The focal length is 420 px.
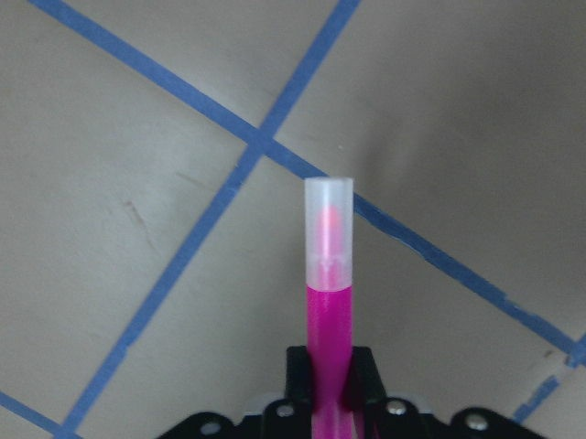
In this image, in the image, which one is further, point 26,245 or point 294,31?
point 26,245

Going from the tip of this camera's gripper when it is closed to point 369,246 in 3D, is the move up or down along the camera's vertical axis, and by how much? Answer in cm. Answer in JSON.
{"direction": "up", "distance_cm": 4.2}

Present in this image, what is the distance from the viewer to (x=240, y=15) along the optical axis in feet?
0.734

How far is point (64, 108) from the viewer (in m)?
0.237

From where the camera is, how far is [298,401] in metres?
0.119

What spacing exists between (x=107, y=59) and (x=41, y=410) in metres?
0.231

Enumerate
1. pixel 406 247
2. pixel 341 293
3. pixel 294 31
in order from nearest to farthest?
pixel 341 293 → pixel 294 31 → pixel 406 247

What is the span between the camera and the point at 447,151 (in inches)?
9.36

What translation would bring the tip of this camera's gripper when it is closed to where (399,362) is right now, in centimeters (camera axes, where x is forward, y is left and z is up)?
(10.8, -5.3, -3.2)

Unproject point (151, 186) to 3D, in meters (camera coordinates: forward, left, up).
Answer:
(0.246, 0.083, 0.020)

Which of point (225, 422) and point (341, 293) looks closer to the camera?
point (225, 422)

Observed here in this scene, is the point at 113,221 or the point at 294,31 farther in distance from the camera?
the point at 113,221

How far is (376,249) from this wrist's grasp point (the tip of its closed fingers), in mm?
106

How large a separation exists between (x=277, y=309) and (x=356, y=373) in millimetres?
126

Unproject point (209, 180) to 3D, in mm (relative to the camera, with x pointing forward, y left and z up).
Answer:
(244, 50, 23)

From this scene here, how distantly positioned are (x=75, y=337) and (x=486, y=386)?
10.38 inches

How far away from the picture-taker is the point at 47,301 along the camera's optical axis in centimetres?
26.4

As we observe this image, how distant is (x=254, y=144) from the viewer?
239 millimetres

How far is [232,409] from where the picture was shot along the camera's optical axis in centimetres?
27.9

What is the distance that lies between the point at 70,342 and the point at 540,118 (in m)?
0.311

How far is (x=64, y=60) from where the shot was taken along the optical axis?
231 mm

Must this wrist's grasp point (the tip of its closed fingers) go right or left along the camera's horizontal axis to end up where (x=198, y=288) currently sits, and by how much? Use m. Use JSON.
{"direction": "left", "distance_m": 0.072}

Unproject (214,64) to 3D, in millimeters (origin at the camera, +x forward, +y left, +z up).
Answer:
(230, 44, 85)

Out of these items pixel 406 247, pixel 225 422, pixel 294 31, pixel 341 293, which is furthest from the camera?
pixel 406 247

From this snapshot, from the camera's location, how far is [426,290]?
0.843 ft

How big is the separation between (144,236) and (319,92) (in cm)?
13.2

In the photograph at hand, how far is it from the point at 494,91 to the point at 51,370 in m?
0.318
